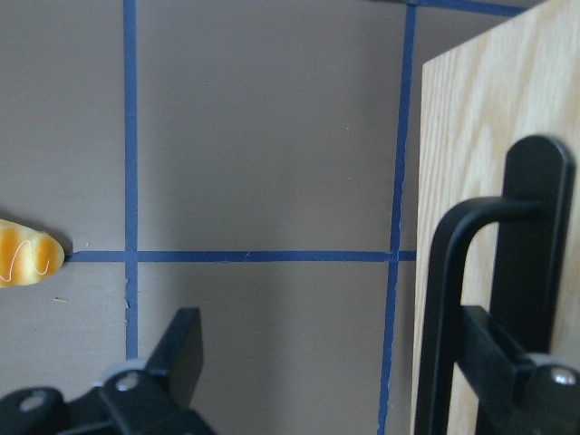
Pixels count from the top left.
Q: From where the camera sits, does the surface at (140,382) lie nearer than the surface at (343,257)? Return a boolean.
A: true
Q: Compute the depth of the surface at (455,22) in camera coordinates. [centimetres] No need to be exact.
A: 38 cm
Q: Relative to the surface at (185,420), how far back does the bar located at (436,325) sit? [centimetres] No need to be exact.
A: 6 cm
Q: The surface at (242,411) and the surface at (473,115): which is further from the camera?
A: the surface at (242,411)
